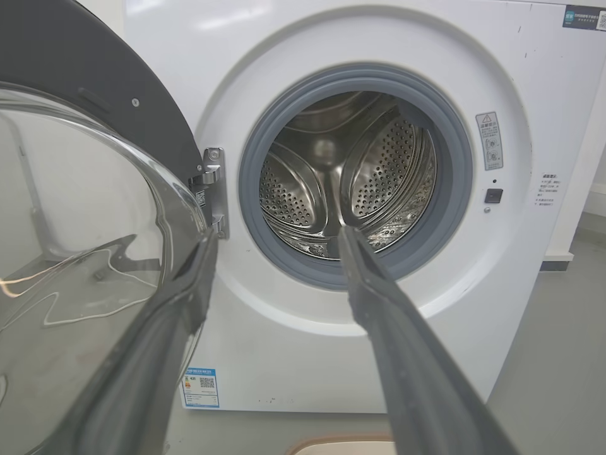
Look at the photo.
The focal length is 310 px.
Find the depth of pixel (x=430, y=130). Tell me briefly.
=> Looks like 0.445 metres.
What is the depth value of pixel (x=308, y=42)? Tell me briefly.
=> About 0.381 metres.
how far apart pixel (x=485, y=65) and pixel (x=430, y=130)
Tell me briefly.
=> Approximately 0.100 metres.
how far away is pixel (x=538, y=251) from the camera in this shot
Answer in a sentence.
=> It's roughly 0.489 metres from the lens.
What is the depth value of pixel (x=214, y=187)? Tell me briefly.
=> Estimated at 0.448 metres.
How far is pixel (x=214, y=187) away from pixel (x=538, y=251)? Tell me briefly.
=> 0.501 metres or so.
